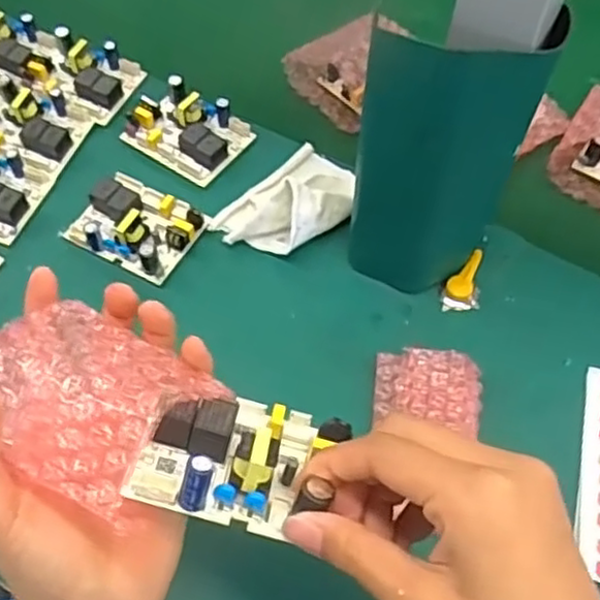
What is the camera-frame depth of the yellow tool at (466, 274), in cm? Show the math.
Opposite edges: (476, 247), (464, 301)
Physical span parallel to the image plane ≈ 3.5 cm
Span in the image = √((476 − 464)² + (301 − 247)²) = 55 px
Focal length ≈ 710 px
Distance = focal length × physical span ÷ span in the image = 710 × 3.5 ÷ 55 = 45.2 cm
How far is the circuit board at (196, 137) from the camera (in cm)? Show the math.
Opposite edges: (140, 97), (239, 155)
Physical span parallel to the image plane ≈ 8.3 cm
Span in the image = √((239 − 140)² + (155 − 97)²) = 115 px
Distance = focal length × physical span ÷ span in the image = 710 × 8.3 ÷ 115 = 51.2 cm
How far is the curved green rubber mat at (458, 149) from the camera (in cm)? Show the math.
Opposite edges: (561, 8), (449, 276)
Physical span parallel to the image plane ≈ 16.2 cm
Span in the image = √((561 − 449)² + (276 − 8)²) = 290 px
Distance = focal length × physical span ÷ span in the image = 710 × 16.2 ÷ 290 = 39.7 cm
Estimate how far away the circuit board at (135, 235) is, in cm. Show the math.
Opposite edges: (89, 193), (192, 246)
Physical span parallel to the image plane ≈ 7.7 cm
Span in the image = √((192 − 89)² + (246 − 193)²) = 116 px
Distance = focal length × physical span ÷ span in the image = 710 × 7.7 ÷ 116 = 47.1 cm
